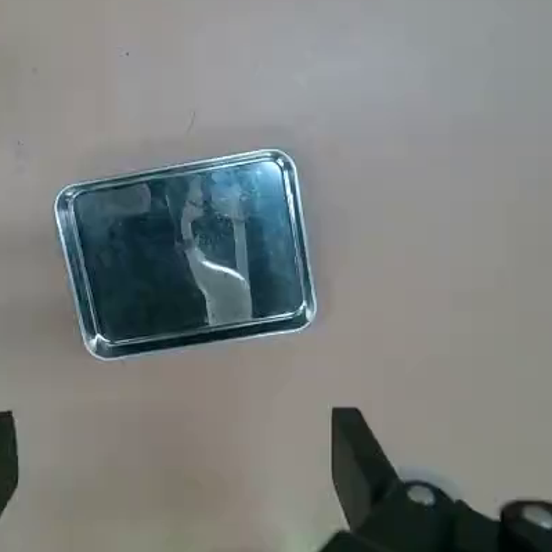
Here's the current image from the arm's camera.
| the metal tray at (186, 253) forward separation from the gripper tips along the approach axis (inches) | 17.4 |
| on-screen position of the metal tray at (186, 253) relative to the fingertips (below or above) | above |
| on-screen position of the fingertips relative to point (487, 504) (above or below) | above |
